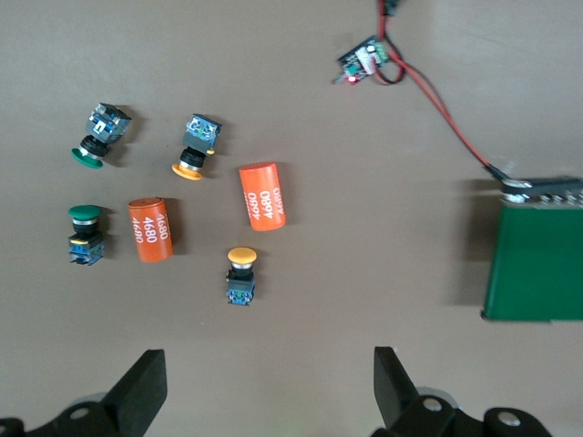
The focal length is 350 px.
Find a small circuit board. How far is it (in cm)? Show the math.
Position in the image: (367, 56)
Edge pixels: (336, 79), (383, 47)
Size in the image = √((383 - 336)² + (79 - 47)²) = 57 px
True size ≈ 6.2 cm
Distance = focal length × true size / size in the image = 350 × 6.2 / 57 = 38.1 cm
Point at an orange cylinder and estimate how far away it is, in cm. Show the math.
Position in the image: (148, 216)
Edge pixels: (144, 197), (157, 262)
Size in the image = √((157 - 144)² + (262 - 197)²) = 66 px
True size ≈ 8.8 cm
Distance = focal length × true size / size in the image = 350 × 8.8 / 66 = 46.7 cm
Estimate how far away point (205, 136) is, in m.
0.428
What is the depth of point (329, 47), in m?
0.413
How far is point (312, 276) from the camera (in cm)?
51.4
